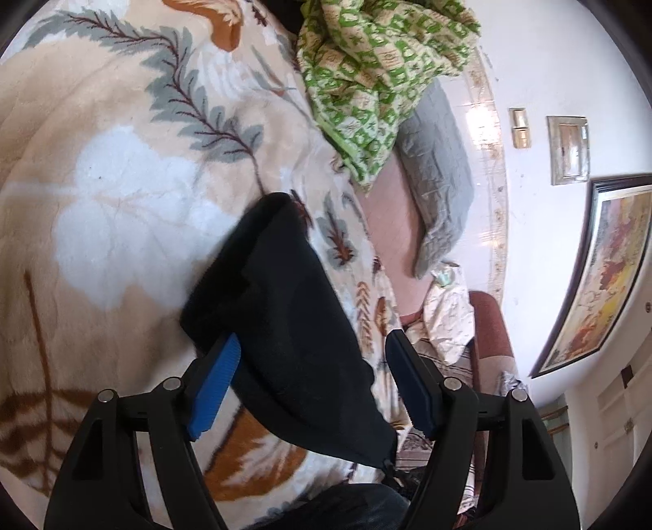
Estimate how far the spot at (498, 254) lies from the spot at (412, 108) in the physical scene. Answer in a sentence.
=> Measured point to point, the spot at (412, 108) and the spot at (498, 254) are 90 cm apart.
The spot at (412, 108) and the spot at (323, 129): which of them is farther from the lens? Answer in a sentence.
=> Between the spot at (412, 108) and the spot at (323, 129), the greater distance from the camera belongs to the spot at (412, 108).
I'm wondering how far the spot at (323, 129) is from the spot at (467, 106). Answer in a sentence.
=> A string stretched from the spot at (467, 106) to the spot at (323, 129) would measure 69 cm.
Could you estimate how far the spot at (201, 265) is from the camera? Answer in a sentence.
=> The spot at (201, 265) has a depth from the camera of 13 cm.
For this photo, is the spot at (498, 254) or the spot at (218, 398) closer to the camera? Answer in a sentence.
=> Between the spot at (498, 254) and the spot at (218, 398), the one more in the foreground is the spot at (218, 398).
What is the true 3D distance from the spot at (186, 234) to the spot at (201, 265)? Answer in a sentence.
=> A string stretched from the spot at (186, 234) to the spot at (201, 265) would measure 2 cm.
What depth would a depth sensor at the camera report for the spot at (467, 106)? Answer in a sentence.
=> From the lens, the spot at (467, 106) is about 65 cm away.
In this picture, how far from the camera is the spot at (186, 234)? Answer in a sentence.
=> The range from the camera to the spot at (186, 234) is 12 cm.
